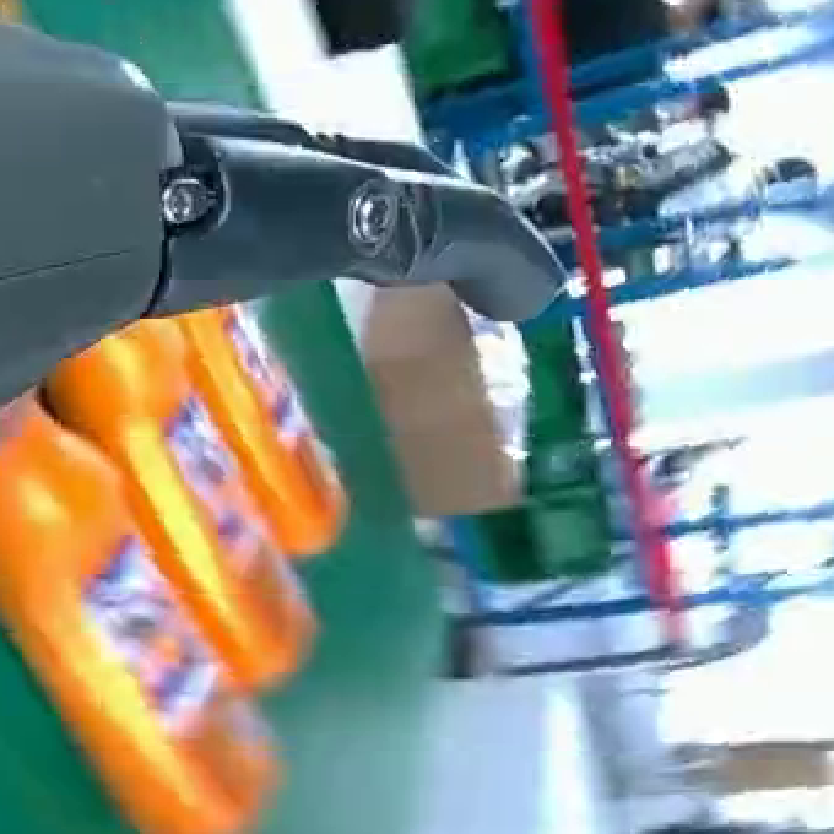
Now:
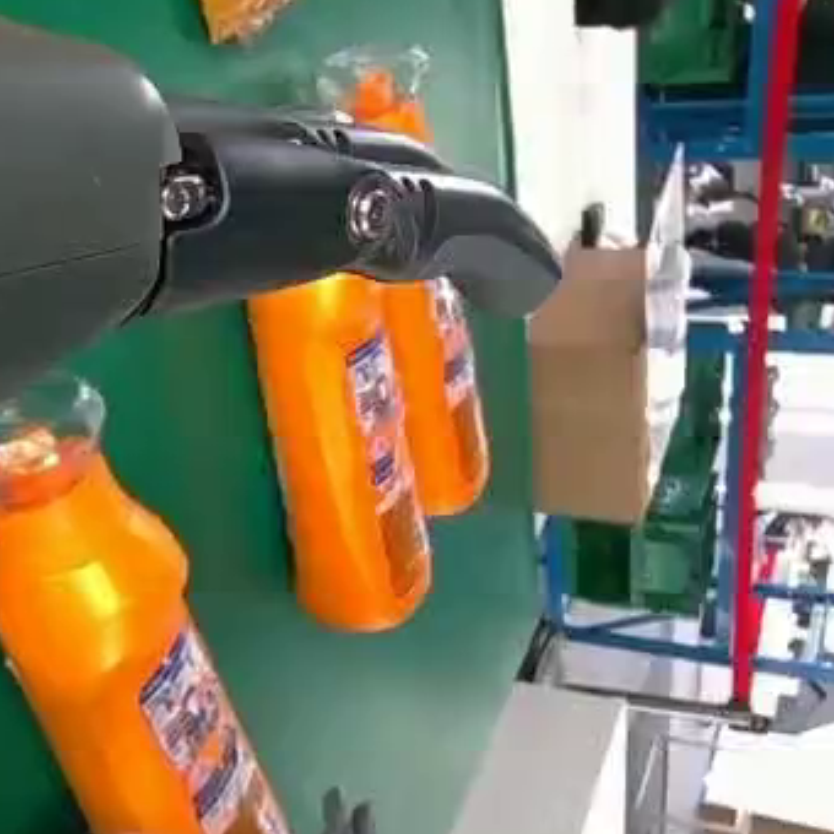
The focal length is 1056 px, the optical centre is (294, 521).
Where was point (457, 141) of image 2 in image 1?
hidden
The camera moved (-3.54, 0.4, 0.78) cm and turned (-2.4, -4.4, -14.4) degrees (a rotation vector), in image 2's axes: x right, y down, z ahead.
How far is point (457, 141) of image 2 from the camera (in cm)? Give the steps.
Match in image 1: hidden, so can't triangulate
Estimated depth ≈ 77.2 cm
